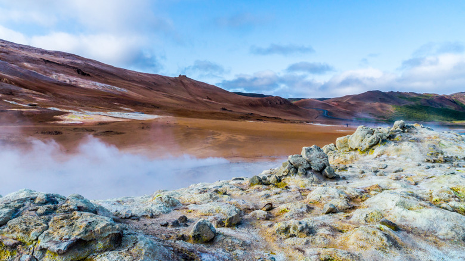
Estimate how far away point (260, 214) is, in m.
4.113
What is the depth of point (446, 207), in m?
3.826
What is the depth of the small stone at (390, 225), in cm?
330.3
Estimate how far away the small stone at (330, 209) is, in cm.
403.5
